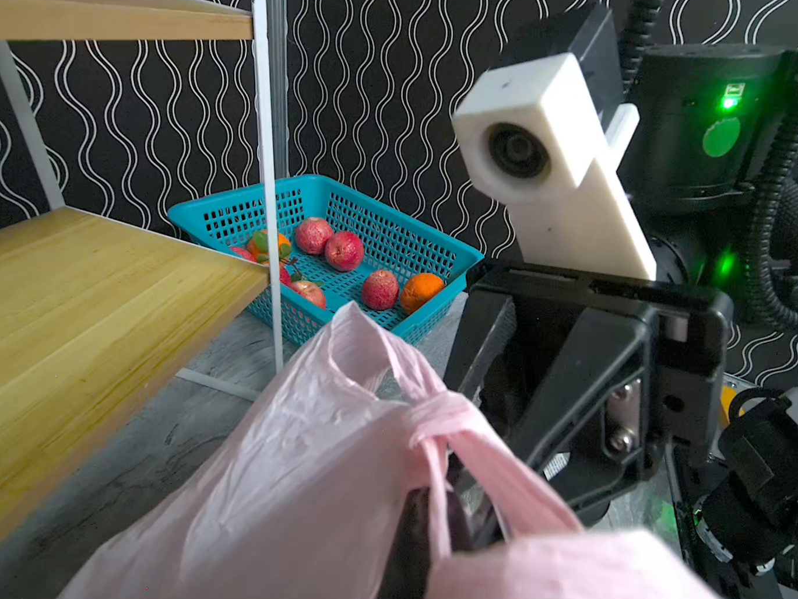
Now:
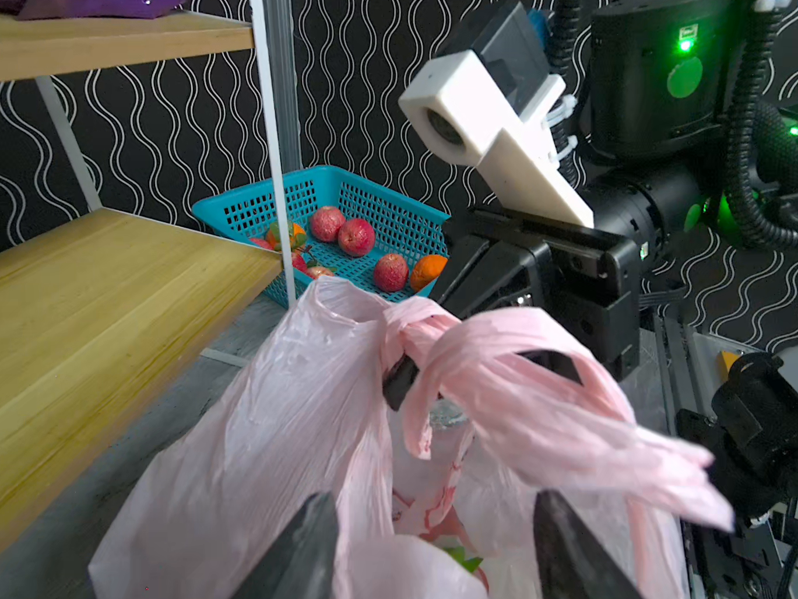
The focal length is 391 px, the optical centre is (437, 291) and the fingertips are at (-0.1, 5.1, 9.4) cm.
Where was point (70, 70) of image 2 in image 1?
[38, 38]
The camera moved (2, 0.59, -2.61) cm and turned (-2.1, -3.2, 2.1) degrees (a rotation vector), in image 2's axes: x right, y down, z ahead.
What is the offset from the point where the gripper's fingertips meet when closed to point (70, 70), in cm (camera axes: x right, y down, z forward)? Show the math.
Match in image 1: (38, 38)
Lens distortion: small
Without the rotation = (38, 38) rotated by (2.1, 3.2, -2.1) degrees = (63, 46)
Parallax in y = 46 - 70 = -24 px
Pixels from centre = 46 - 291 = -245 px
Depth = (focal length × move down - pixels from centre × move ahead) / parallax = (391 × 0.59 - (-245) × (-2.61)) / (-24) = (230.69 - 639.45) / (-24) = -408.76 / (-24) = 17.0 cm
Right of the camera ≈ -16.0 cm
Down from the camera ≈ -8.9 cm
From the fingertips = (right, down, depth) - fingertips = (-16.0, -8.9, 17.0) - (-0.1, 5.1, 9.4) = (-15.9, -14.0, 7.6) cm
If I closed now, would that point be between the fingertips? no
